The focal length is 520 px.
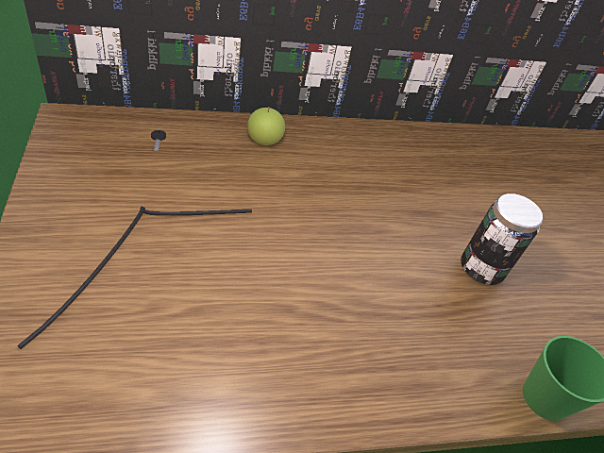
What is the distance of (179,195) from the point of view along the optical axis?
2.846 feet

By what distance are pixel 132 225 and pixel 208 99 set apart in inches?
16.39

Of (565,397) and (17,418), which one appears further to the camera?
(565,397)

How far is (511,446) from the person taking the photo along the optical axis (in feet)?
5.057

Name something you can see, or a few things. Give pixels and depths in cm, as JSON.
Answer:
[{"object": "cup", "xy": [571, 373], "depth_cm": 70.2}, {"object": "jar", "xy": [501, 239], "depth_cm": 76.1}]

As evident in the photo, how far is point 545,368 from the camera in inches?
25.26

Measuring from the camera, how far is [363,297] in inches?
30.72

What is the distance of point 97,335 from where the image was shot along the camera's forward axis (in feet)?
2.202

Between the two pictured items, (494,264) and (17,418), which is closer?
(17,418)

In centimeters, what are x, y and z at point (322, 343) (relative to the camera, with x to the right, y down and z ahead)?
(2.8, 16.2, 71.5)

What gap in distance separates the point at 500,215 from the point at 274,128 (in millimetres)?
429

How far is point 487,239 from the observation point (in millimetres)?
780

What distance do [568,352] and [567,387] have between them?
2.21 inches

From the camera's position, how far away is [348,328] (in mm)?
738

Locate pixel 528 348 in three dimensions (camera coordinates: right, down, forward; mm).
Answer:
(335, 181, 763)

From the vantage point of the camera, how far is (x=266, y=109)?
967mm

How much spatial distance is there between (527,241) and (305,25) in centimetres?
58.9

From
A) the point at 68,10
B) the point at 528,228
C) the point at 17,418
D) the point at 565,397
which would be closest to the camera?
the point at 17,418
